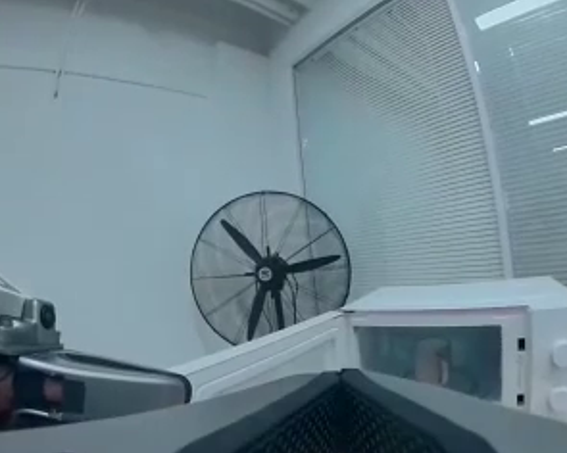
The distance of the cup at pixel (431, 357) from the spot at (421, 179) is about 82.8 centimetres.
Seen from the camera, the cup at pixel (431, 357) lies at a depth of 51.4 centimetres.
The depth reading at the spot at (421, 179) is 112.7 centimetres.
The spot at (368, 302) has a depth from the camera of 59.8 centimetres.
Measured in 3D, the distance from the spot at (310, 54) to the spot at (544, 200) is 156.8 centimetres.
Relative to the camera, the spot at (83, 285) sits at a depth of 128.0 centimetres.
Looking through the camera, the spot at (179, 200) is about 160.3 centimetres away.
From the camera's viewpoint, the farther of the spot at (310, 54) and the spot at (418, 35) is the spot at (310, 54).
